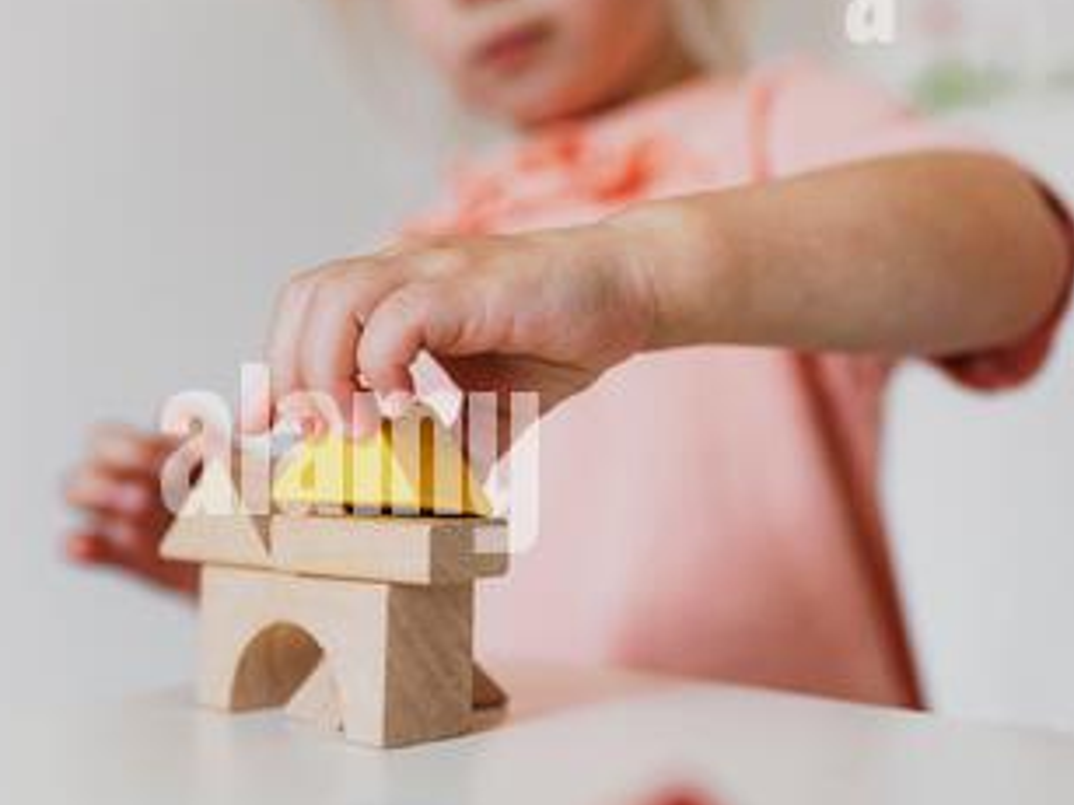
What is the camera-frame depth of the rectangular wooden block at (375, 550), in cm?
41.2
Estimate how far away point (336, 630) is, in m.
0.425
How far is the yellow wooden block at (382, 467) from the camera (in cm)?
42.4
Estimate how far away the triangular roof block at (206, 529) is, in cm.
46.7
